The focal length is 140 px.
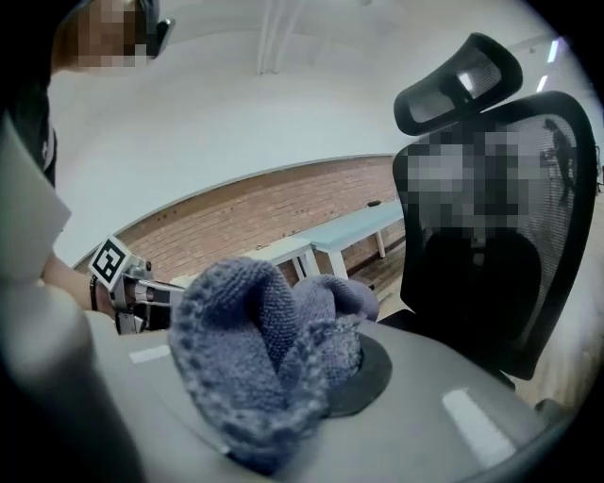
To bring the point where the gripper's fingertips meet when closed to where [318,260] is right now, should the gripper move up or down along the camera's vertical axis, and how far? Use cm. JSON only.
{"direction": "down", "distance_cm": 19.3}

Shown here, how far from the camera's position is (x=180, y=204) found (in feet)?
3.522

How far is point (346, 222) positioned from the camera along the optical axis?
112.3cm

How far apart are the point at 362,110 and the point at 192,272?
2.905 meters

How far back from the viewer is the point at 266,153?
1.217 metres

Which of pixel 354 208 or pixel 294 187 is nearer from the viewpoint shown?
pixel 294 187

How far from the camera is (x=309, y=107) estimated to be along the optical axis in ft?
4.291

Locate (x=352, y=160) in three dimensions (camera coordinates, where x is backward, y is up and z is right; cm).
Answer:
(-167.3, 101.9, 62.2)

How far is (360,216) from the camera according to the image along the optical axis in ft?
3.833

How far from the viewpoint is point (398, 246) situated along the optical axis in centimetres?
197.4

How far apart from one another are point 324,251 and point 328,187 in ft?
3.372

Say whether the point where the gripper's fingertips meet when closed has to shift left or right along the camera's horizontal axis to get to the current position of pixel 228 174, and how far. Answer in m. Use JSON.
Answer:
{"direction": "left", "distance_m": 0.673}

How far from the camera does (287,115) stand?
1241 mm

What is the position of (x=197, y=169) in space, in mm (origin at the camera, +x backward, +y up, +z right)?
(-1024, 623, -957)

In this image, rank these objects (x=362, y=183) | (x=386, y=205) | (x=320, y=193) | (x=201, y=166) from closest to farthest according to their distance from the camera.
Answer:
(x=201, y=166)
(x=386, y=205)
(x=320, y=193)
(x=362, y=183)

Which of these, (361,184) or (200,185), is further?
(361,184)

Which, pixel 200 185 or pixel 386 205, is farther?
pixel 386 205

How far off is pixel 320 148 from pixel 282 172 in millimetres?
491

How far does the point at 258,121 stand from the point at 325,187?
3.293 ft

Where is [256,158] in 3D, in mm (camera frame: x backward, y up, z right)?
(-1191, 747, -452)

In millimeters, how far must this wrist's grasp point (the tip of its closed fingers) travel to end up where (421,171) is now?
468

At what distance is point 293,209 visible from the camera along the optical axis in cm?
145.0

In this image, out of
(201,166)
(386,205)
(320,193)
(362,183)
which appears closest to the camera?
(201,166)

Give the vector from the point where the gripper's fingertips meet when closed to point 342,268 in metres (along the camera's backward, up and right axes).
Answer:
(-0.647, -0.108, 0.211)

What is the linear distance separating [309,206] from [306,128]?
0.864m

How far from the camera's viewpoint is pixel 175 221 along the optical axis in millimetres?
1063

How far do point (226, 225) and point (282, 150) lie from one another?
2.999 ft
